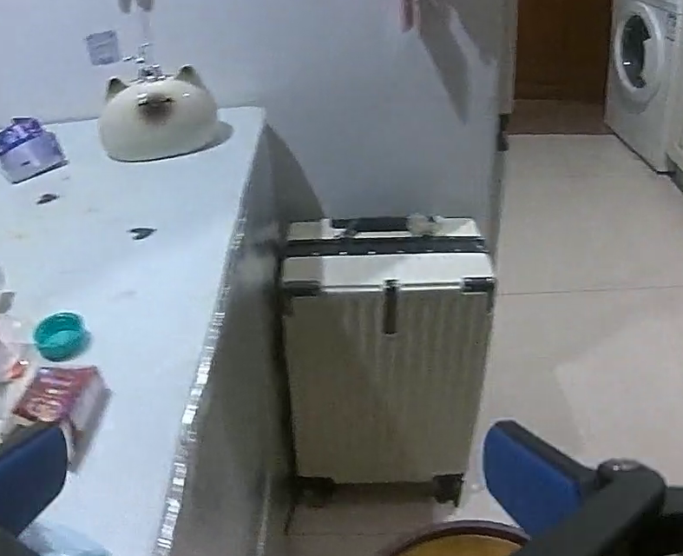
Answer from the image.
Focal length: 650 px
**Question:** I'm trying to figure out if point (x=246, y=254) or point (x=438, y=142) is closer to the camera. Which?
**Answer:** point (x=246, y=254)

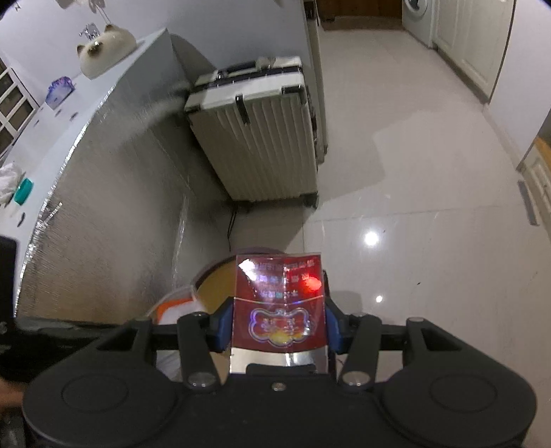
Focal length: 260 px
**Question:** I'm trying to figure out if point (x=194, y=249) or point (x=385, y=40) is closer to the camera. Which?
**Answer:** point (x=194, y=249)

